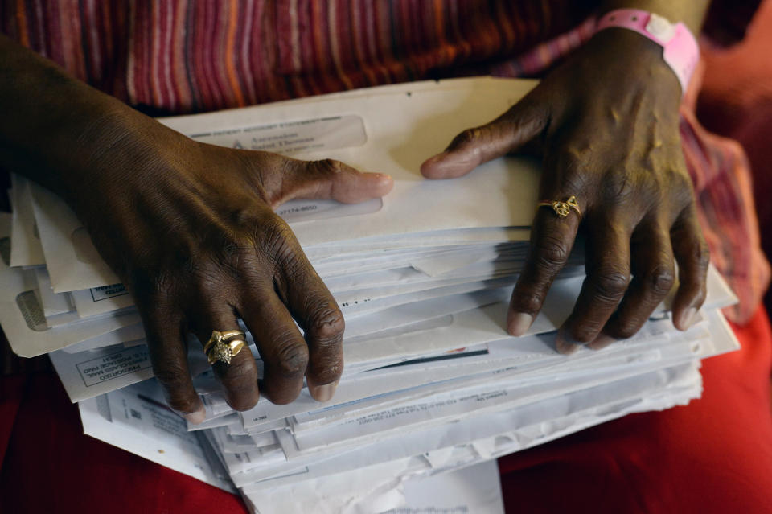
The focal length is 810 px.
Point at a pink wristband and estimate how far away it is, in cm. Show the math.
Position in the image: (661, 35)
Edge pixels: (612, 10), (696, 63)
Size in the image = sqrt((696 - 612)^2 + (63 - 10)^2) = 99 px
True size: about 6.0 cm
Distance = focal length * true size / size in the image = 810 * 6.0 / 99 = 49.1 cm
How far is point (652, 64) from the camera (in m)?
0.476
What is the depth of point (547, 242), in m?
0.401
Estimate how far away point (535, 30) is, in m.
0.544
